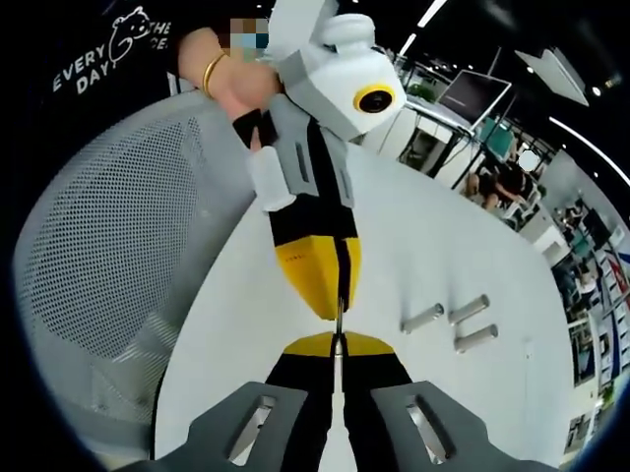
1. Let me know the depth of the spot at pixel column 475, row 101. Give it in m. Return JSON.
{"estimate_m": 0.434}
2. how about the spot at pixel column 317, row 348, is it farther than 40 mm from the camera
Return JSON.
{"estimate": true}
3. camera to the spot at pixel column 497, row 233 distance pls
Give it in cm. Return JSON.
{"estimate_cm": 47.7}
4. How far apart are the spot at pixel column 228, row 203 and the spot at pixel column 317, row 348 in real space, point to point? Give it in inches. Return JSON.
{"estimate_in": 9.5}
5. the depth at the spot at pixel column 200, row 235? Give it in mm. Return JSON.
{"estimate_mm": 228}
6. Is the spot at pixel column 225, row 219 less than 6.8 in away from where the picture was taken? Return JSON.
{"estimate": false}
